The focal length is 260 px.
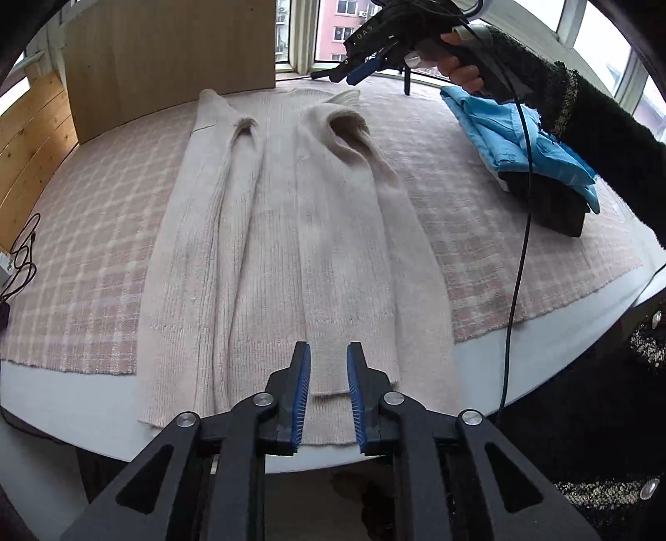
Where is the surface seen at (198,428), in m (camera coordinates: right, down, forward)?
(-0.039, 0.043, 0.061)

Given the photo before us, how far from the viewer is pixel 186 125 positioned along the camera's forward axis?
32.6 centimetres

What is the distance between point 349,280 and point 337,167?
0.145 meters

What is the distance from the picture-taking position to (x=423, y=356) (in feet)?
0.591

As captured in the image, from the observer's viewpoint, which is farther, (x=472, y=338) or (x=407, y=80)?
(x=407, y=80)

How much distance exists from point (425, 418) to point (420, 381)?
11.6 cm

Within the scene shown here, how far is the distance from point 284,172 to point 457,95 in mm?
329

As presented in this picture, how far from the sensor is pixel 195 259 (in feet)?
0.673

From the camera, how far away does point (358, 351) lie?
10.9 centimetres

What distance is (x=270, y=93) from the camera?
1.246ft

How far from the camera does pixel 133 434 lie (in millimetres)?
139

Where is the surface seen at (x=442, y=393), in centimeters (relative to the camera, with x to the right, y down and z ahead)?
(8.5, 8.1, 16.7)

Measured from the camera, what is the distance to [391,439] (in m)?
0.064

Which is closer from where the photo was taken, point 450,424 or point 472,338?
point 450,424

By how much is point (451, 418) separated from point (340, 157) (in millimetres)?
286

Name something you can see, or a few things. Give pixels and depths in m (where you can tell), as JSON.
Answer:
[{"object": "wooden board", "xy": [175, 58]}, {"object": "cream ribbed sweater", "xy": [291, 233], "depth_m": 0.224}, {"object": "folded blue garment", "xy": [517, 130], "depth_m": 0.245}, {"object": "pink checked table cover", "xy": [104, 233]}, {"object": "black box", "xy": [550, 204]}]

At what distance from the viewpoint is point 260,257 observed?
0.216 metres

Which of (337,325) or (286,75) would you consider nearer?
(337,325)
